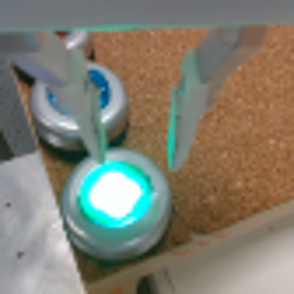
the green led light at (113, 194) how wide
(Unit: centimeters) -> I'd put it at 4 cm.
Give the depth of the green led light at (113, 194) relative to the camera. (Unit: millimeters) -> Looks like 214 mm.
